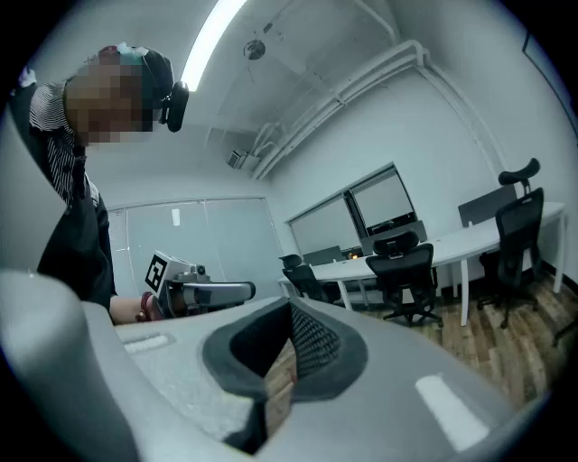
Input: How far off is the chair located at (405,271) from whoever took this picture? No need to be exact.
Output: The chair located at (405,271) is at a depth of 82 centimetres.
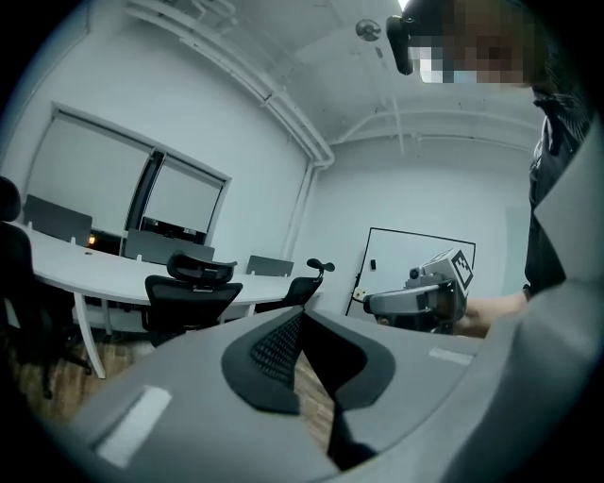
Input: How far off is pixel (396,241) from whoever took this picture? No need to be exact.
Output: Pixel (396,241) is at a depth of 143 centimetres.
